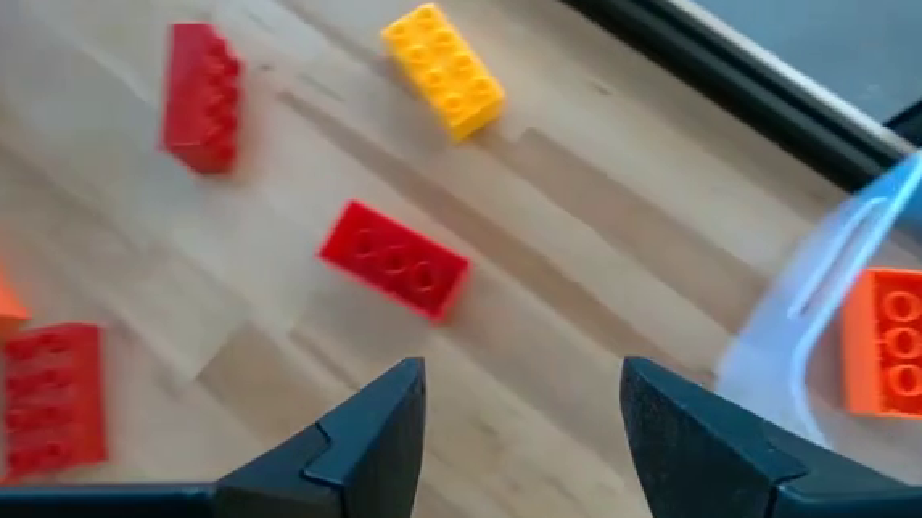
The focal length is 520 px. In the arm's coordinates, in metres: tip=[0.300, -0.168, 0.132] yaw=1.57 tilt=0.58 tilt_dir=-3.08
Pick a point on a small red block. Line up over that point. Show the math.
Small red block: at (53, 354)
Where the gripper would land: (514, 394)
Error right in the image ≈ -0.209 m
Error up in the image ≈ 0.015 m
Image right, in the arm's axes = (cos(yaw), sin(yaw)) = (cos(1.57), sin(1.57)) = (0.001, 1.000)
Image up, in the arm's axes = (-sin(yaw), cos(yaw)) = (-1.000, 0.001)
Move = error right · image right + error up · image up = -0.209 · (0.001, 1.000) + 0.015 · (-1.000, 0.001) = (-0.015, -0.209) m
Goal = tip + move = (0.300, -0.168) + (-0.015, -0.209) = (0.285, -0.377) m
Distance to move = √((-0.015)² + (-0.209)²) = 0.210 m
Lined up already (within 0.02 m)? 0.210 ≥ 0.02, so no
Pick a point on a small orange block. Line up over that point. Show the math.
Small orange block: at (893, 322)
Where the gripper would land: (514, 394)
Error right in the image ≈ 0.168 m
Error up in the image ≈ 0.031 m
Image right, in the arm's axes = (cos(yaw), sin(yaw)) = (cos(1.57), sin(1.57)) = (0.001, 1.000)
Image up, in the arm's axes = (-sin(yaw), cos(yaw)) = (-1.000, 0.001)
Move = error right · image right + error up · image up = 0.168 · (0.001, 1.000) + 0.031 · (-1.000, 0.001) = (-0.031, 0.168) m
Goal = tip + move = (0.300, -0.168) + (-0.031, 0.168) = (0.269, 0.000) m
Distance to move = √((-0.031)² + 0.168²) = 0.171 m
Lined up already (within 0.02 m)? 0.171 ≥ 0.02, so no
